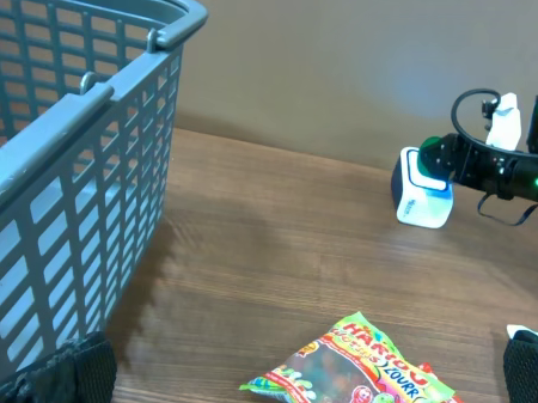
How far should I advance the hand so its fingertips are level with the gummy bag @ x=349, y=382?
About 7.3 inches.
Lateral offset, tool tip to the gummy bag @ x=349, y=382?
1.3 inches to the right, roughly.
The gummy bag @ x=349, y=382: does the gripper go up or down in its camera picture to point straight at it?
It has to go down to point at the gummy bag @ x=349, y=382.
